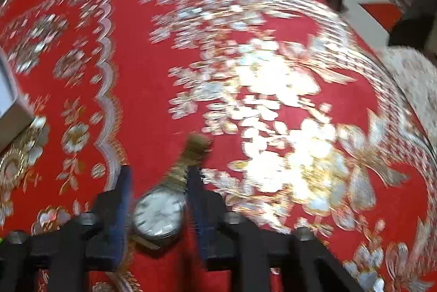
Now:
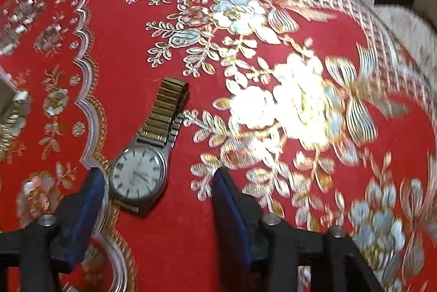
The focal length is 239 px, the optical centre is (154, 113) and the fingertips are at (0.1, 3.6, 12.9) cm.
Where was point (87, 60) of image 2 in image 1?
[109, 99]
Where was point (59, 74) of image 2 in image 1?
[79, 108]
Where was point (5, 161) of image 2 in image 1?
[20, 187]
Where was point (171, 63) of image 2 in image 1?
[193, 117]
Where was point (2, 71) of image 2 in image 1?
[19, 91]
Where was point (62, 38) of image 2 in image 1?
[83, 67]
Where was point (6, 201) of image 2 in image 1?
[19, 227]
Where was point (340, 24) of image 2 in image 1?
[356, 87]
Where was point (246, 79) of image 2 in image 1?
[264, 142]
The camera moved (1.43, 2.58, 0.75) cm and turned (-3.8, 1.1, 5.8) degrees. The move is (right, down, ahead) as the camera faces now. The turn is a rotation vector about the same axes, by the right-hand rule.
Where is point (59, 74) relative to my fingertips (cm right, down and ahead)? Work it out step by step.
In image 1: (79, 108)
Lens distortion: too large to triangulate
Depth ≈ 21.7 cm
Right of the camera ≈ -9.3 cm
Down from the camera ≈ -3.8 cm
Offset = (right, down, depth) − fingertips = (-9.3, -3.8, 21.7) − (0.1, 3.6, 12.9) = (-9.4, -7.4, 8.8) cm
Is that point where the fingertips would close? no
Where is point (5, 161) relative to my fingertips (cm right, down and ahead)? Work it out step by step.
In image 1: (20, 187)
Lens distortion: too large to triangulate
Depth ≈ 18.5 cm
Right of the camera ≈ -13.6 cm
Down from the camera ≈ 4.4 cm
Offset = (right, down, depth) − fingertips = (-13.6, 4.4, 18.5) − (0.1, 3.6, 12.9) = (-13.7, 0.8, 5.6) cm
Is that point where the fingertips would close? no
